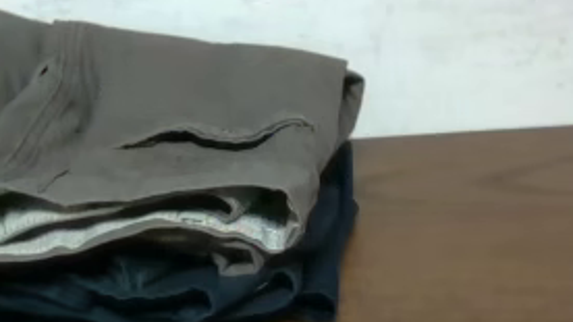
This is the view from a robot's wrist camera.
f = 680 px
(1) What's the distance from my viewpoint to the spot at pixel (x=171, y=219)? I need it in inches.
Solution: 12.9 in
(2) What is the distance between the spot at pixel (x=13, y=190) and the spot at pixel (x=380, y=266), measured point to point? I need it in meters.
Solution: 0.226 m
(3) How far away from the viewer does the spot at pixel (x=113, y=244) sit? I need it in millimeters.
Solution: 340 mm
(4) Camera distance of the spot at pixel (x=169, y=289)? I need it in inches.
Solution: 13.6 in
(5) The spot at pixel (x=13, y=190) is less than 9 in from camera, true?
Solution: Nope
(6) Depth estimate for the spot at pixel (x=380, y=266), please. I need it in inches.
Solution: 17.1 in
